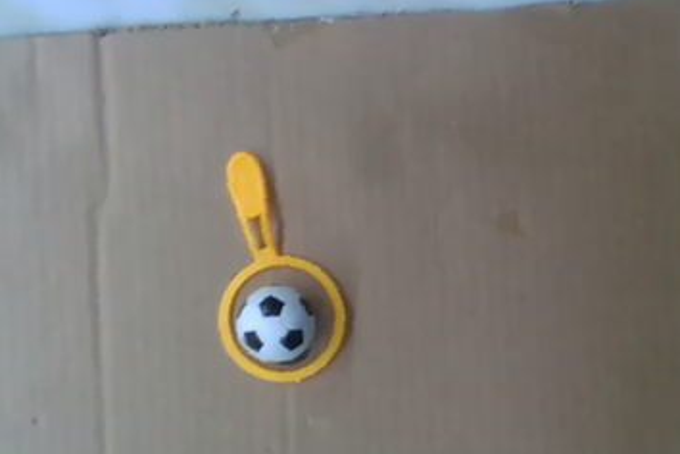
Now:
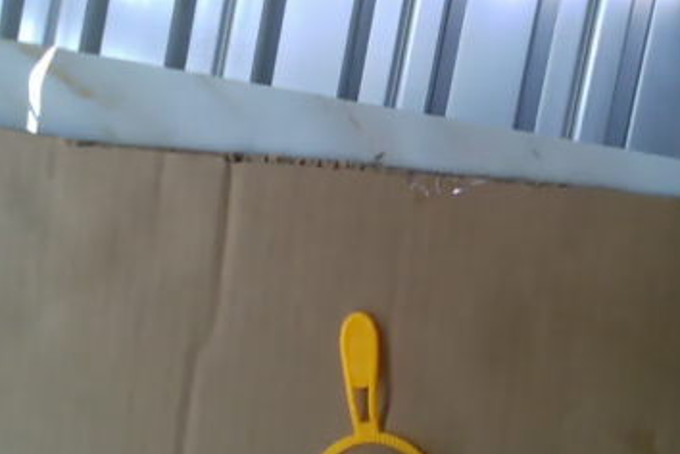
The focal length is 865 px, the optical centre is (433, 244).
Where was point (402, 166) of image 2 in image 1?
[258, 19]
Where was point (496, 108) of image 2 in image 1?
out of view
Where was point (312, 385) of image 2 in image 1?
[208, 226]
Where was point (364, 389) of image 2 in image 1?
[256, 218]
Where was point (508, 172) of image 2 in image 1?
[353, 9]
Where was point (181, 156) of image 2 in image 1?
[51, 38]
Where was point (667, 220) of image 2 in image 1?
[496, 27]
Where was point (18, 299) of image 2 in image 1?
out of view
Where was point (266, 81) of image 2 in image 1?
out of view
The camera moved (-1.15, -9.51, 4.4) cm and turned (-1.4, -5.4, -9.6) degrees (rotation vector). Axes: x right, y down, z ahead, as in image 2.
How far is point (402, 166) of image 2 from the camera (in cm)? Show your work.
Same point in image 1: (258, 19)
Lens distortion: small
Without the rotation = (258, 19) rotated by (1.4, 5.4, 9.6) degrees = (381, -20)
Shift in y = -20 - 166 = -186 px
Pixels from centre = -20 - 244 = -264 px
Depth = (focal length * move down - pixels from centre * move ahead) / shift = (865 * (-9.51) - (-264) * 4.4) / (-186) = (-8226.15 - (-1161.6)) / (-186) = -7064.55 / (-186) = 38.0 cm
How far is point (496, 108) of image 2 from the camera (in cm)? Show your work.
Same point in image 1: out of view, so can't triangulate
Depth by eye ~ 38.1 cm
